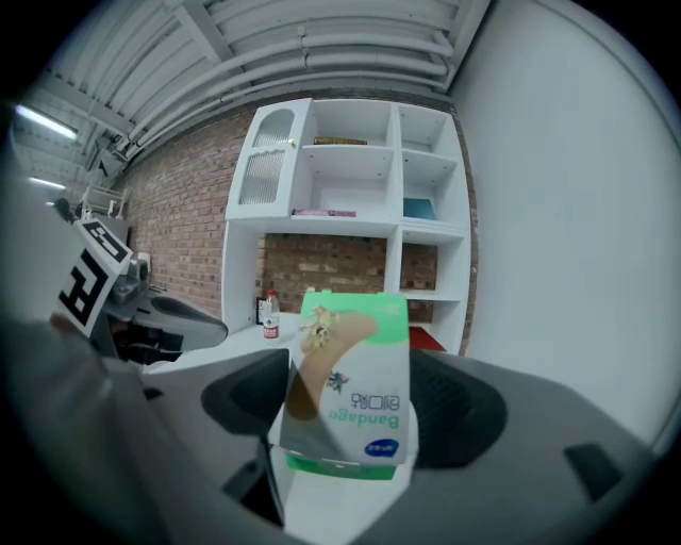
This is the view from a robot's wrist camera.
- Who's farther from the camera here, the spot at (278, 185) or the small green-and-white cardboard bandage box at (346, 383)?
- The spot at (278, 185).
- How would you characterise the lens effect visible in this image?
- Wide-angle fisheye distortion with dark corners.
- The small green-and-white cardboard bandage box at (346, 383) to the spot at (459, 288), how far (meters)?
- About 0.663 m.
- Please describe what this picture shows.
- A gripper holds a green-and-white bandage box upside down in front of a white desk and shelving unit set against a brick wall.
